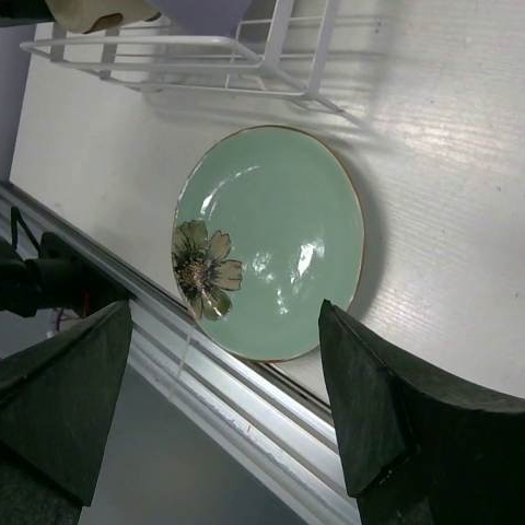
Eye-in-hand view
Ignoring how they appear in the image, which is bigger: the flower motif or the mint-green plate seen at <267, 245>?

the mint-green plate

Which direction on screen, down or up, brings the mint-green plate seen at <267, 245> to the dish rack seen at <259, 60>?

up

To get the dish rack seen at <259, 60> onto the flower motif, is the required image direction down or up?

down

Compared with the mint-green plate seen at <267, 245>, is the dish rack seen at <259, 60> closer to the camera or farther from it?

closer

